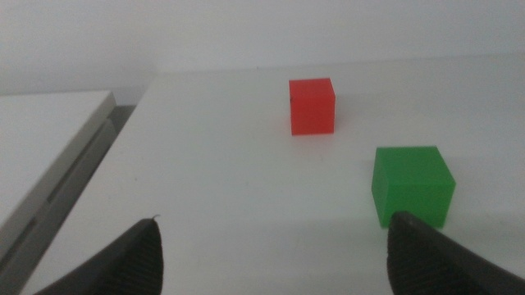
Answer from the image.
Query: In a straight line, how far is the white ledge at (41, 156) from the fingertips in meters? Number only.
Result: 0.427
Query: Figure out whether the red cube at (312, 104) lies left or right of the hand.
Result: right
Query: To grab the green cube at (413, 184), do I steer left or right?
Result: right
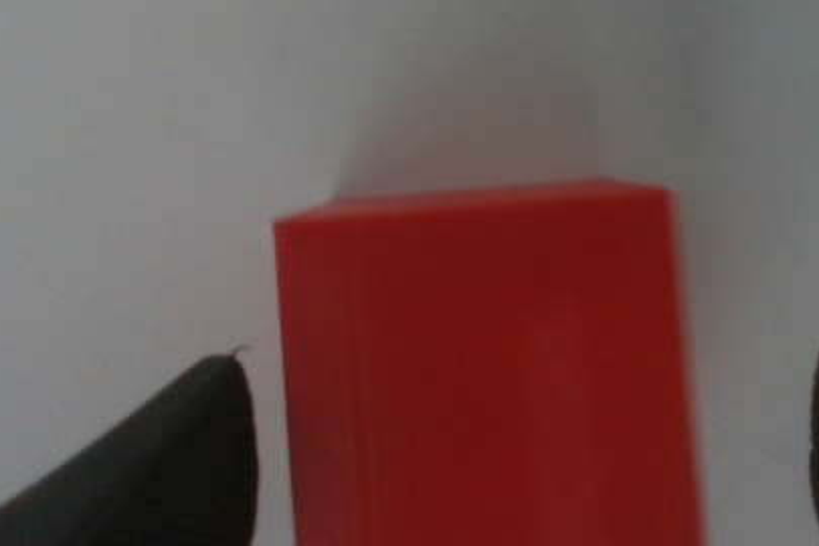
Query: In a straight line, how far is the red cube at (484, 362) from the fingertips in meters? Number only.
Result: 0.016
